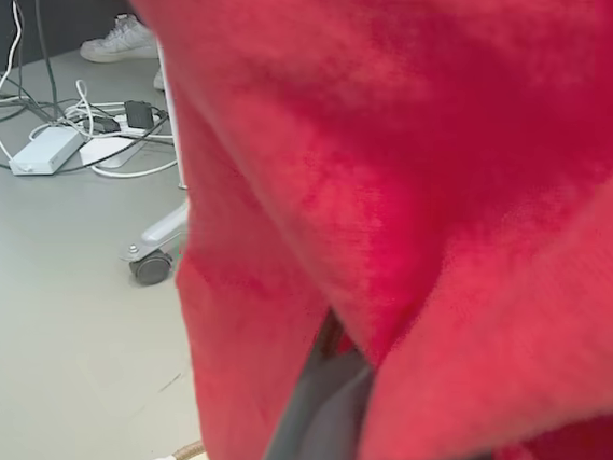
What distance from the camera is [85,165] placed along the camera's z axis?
127.2cm

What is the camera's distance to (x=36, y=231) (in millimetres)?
1064

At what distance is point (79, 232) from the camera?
1055 millimetres

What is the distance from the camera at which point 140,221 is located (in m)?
1.08

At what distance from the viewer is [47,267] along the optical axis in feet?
3.17

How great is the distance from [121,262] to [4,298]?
7.14 inches

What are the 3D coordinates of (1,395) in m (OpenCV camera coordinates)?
(-0.404, 0.222, 0.741)

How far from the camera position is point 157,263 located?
914 mm

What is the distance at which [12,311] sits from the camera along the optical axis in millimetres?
877

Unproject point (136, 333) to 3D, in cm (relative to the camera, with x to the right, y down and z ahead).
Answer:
(-25.6, 15.8, 82.9)

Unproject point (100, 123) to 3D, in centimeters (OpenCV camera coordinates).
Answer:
(-51.2, -26.5, 141.4)

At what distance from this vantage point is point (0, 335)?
834 mm

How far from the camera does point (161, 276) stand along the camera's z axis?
927mm
